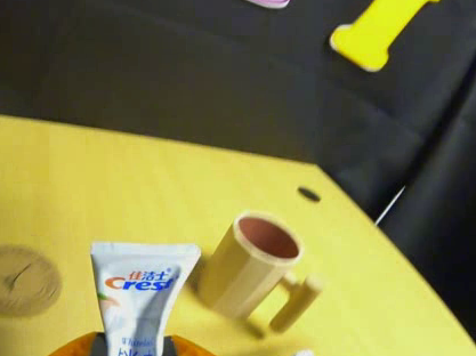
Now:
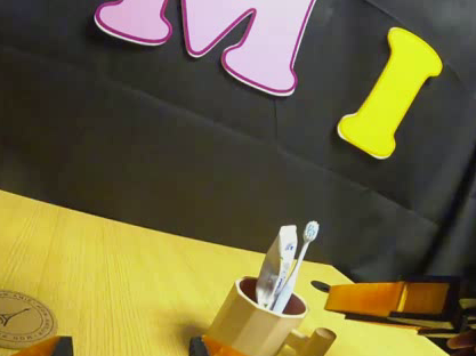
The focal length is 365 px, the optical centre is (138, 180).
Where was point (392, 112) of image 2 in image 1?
[387, 28]
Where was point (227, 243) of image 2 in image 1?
[213, 144]
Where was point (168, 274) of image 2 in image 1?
[158, 196]
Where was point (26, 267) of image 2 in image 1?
[20, 211]
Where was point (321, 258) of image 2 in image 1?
[307, 158]
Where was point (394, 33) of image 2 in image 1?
out of view
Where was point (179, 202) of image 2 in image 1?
[164, 115]
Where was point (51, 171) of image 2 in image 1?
[29, 93]
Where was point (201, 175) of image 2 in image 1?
[187, 87]
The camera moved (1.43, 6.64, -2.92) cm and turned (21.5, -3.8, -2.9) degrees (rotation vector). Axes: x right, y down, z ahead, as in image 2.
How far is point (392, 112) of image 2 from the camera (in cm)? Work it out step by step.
Match in image 1: (387, 28)
Lens distortion: too large to triangulate
Depth by eye ≈ 61.4 cm
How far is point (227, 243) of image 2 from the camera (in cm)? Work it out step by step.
Match in image 1: (213, 144)
Lens distortion: too large to triangulate
Depth by eye ≈ 70.2 cm
